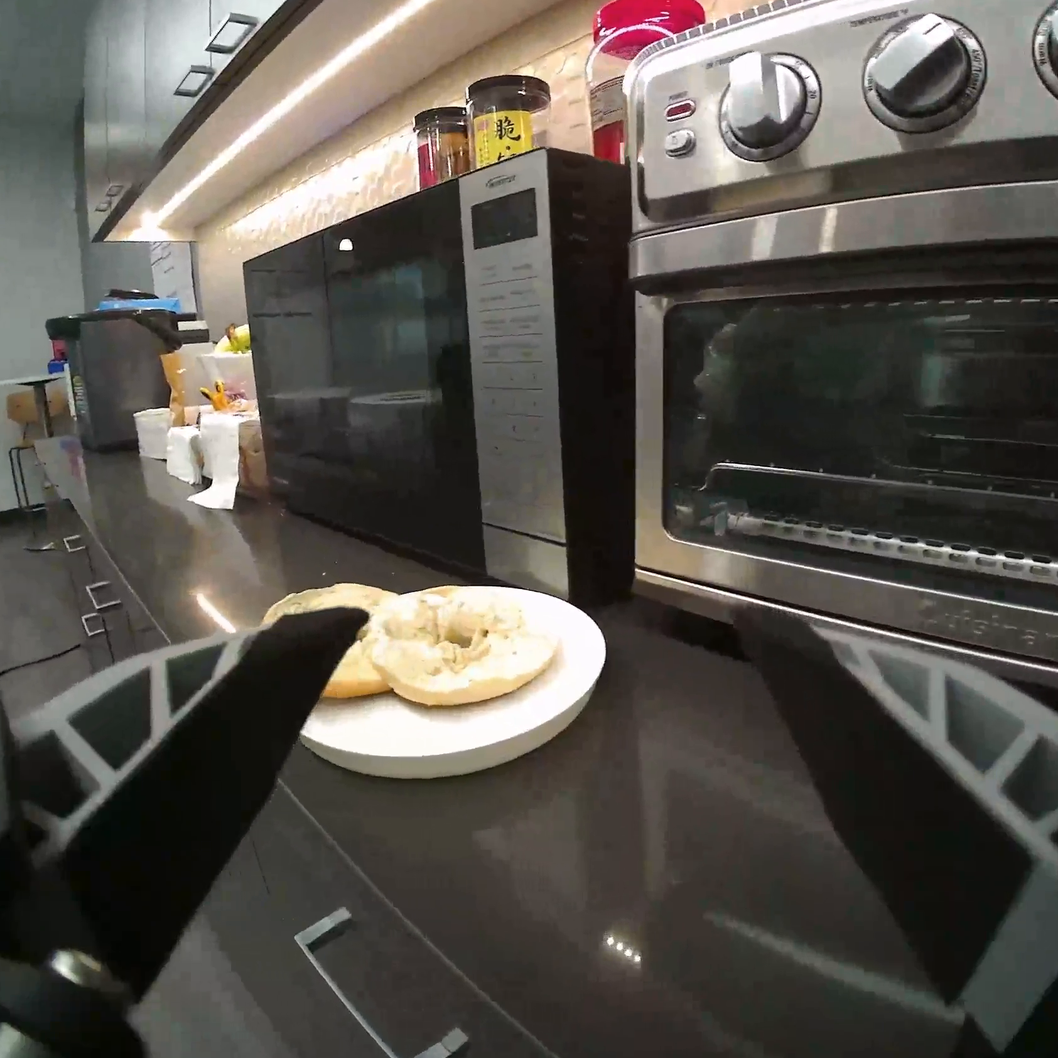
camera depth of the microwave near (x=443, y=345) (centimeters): 45.5
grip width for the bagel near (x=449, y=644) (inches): 3.6
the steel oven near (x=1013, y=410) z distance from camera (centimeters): 23.1
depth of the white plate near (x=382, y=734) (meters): 0.285
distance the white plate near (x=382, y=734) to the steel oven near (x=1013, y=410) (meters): 0.316
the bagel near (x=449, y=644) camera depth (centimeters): 33.0
